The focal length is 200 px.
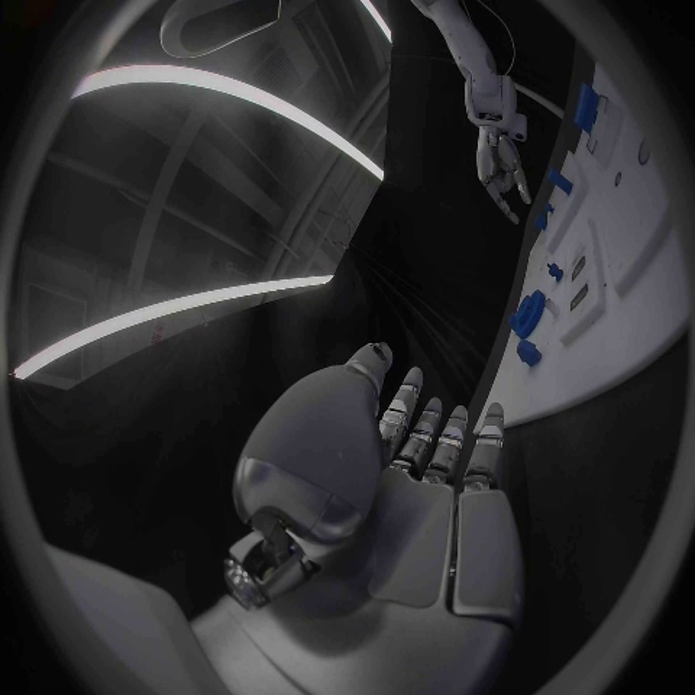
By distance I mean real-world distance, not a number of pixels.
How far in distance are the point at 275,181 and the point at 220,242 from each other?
81.9 cm

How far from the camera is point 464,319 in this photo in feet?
3.503

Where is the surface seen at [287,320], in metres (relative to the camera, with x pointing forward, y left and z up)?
(1.110, 0.368, 0.129)

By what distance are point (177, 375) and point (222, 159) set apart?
5.773ft

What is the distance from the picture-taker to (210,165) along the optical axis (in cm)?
125.5

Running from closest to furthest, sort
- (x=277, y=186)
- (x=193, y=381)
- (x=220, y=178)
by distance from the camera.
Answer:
(x=193, y=381) → (x=220, y=178) → (x=277, y=186)

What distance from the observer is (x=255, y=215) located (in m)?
1.887

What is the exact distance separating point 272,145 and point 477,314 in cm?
230.5

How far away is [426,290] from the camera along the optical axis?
1.203 m

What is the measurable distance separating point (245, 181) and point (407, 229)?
1680 mm

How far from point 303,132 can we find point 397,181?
4.545 feet

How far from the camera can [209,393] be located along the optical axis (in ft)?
2.134

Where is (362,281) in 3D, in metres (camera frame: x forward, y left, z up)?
(1.395, -0.083, 0.385)

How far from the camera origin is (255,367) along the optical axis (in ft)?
2.753

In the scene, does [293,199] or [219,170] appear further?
[293,199]

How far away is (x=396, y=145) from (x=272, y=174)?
4.427 ft

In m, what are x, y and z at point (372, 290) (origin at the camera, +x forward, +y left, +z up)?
(1.336, -0.149, 0.320)

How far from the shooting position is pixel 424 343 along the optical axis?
3.483ft

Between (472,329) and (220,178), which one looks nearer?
(472,329)

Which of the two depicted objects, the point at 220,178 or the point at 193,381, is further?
the point at 220,178

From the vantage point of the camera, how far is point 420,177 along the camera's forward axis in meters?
1.195

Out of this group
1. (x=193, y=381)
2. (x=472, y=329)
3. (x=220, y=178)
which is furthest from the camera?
(x=220, y=178)

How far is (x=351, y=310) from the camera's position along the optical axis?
4.342 feet
